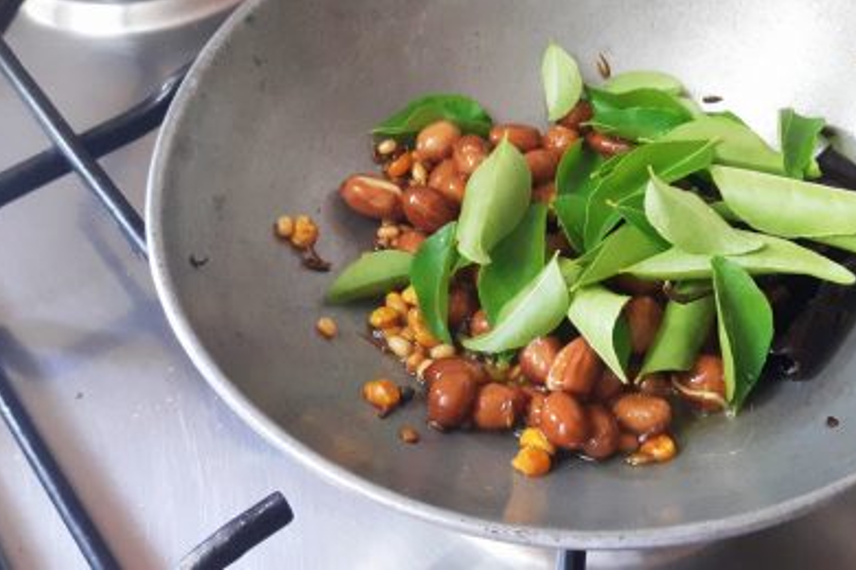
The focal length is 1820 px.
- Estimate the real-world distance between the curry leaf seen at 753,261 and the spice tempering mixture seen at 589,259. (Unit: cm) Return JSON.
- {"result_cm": 4.4}
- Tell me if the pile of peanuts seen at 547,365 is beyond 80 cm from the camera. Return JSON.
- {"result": false}
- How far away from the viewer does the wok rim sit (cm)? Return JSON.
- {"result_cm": 41.2}
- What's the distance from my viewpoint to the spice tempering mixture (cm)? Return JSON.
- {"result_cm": 48.6}
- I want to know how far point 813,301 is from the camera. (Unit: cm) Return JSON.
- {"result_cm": 47.9}
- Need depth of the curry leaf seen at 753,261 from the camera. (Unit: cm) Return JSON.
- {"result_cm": 47.7}
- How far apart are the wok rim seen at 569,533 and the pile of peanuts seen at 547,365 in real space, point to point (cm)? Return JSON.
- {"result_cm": 7.4}
